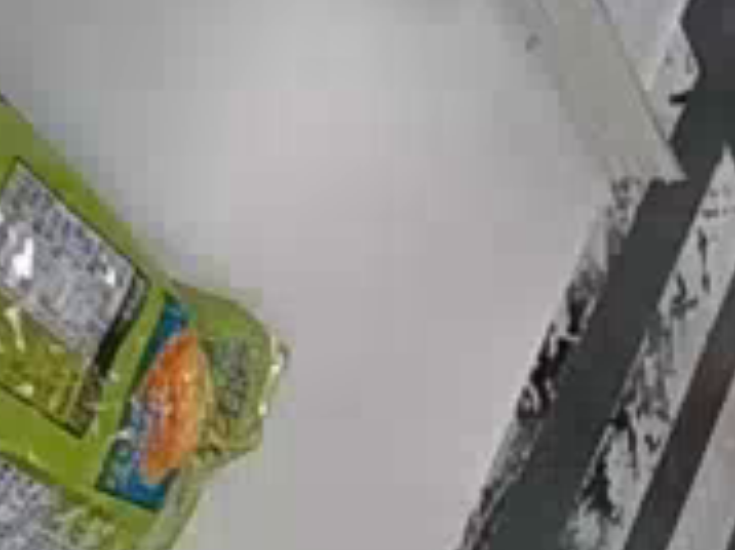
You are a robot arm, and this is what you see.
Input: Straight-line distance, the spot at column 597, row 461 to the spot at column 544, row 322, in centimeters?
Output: Looks like 198.8 centimeters.
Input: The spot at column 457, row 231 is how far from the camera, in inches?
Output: Roughly 20.1 inches.
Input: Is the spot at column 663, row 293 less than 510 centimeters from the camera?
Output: Yes
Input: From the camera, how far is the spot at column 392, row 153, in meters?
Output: I'd estimate 0.457 meters.
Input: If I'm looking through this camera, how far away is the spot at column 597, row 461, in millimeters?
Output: Estimated at 2458 millimeters.
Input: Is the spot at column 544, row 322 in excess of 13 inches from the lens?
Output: Yes
